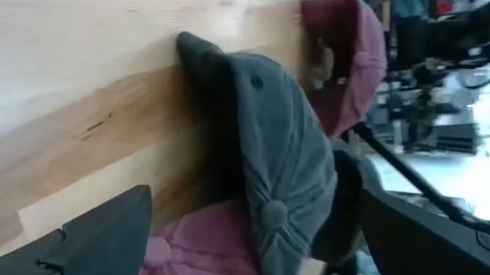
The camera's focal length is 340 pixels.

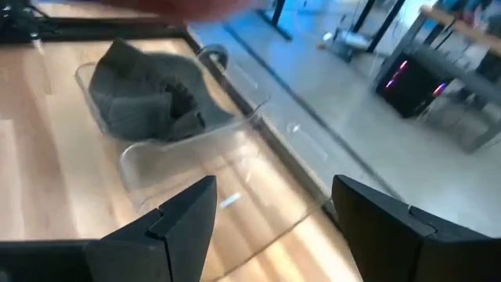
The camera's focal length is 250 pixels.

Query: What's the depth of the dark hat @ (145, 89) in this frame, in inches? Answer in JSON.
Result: {"estimate_in": 15.1}
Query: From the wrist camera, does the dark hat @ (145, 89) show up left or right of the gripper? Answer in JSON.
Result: {"estimate": "left"}
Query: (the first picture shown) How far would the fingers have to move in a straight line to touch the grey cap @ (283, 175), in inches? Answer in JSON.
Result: {"estimate_in": 3.3}
